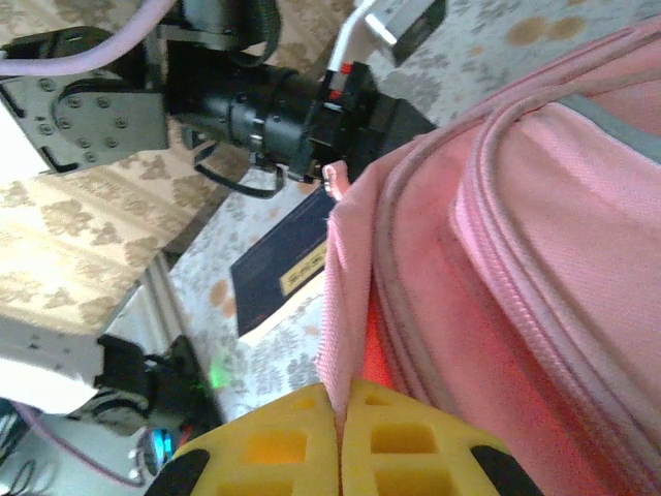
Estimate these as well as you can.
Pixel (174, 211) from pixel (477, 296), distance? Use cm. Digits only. 67.1
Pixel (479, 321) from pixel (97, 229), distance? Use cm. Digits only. 68.8
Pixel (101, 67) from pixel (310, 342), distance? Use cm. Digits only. 32.0
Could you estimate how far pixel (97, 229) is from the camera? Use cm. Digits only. 65.9
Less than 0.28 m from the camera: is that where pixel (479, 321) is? yep
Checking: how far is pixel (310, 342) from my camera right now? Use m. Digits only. 0.440
